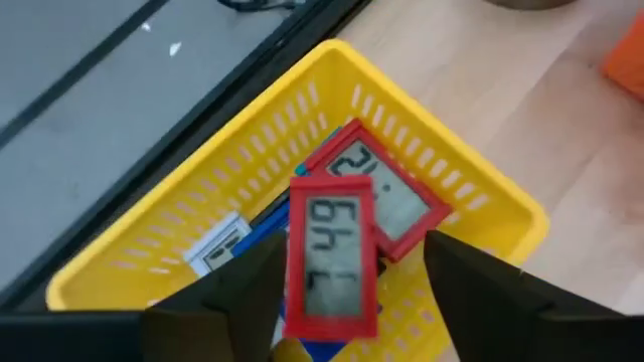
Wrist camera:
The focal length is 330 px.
Input: Is the arm lined up on the yellow tray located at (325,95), give or take 0.02 m?
Output: Nope.
Input: Determine whether the small red timer located at (332,303) is within 0.01 m of the end-effector fingertips.
Output: Nope.
Input: Along the direction of approach, how far does the yellow tray lie ahead of the tips? No need to be exact. Reply in plain English.
Output: Estimated 0.07 m.
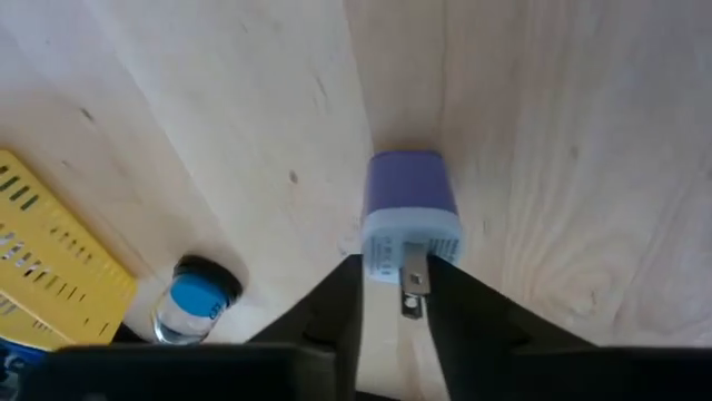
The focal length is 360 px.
Input: Determine whether the yellow tray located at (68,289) is within 0.4 m of the end-effector fingertips.
Output: Yep.
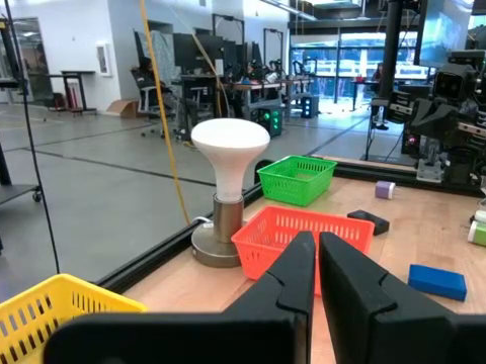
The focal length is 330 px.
Input: Determine whether the yellow slatted plastic tray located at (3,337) is within 0.2 m of the end-effector fingertips.
Output: Nope.
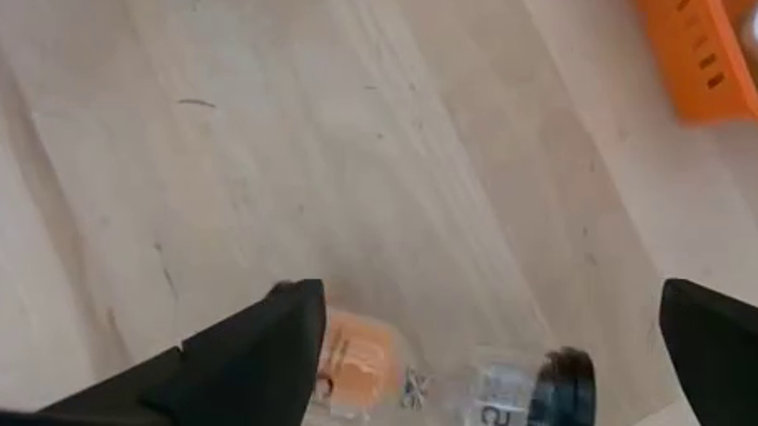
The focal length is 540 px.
Input: Determine whether the orange tray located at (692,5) is within 0.3 m of the end-effector fingertips.
Output: Yep.
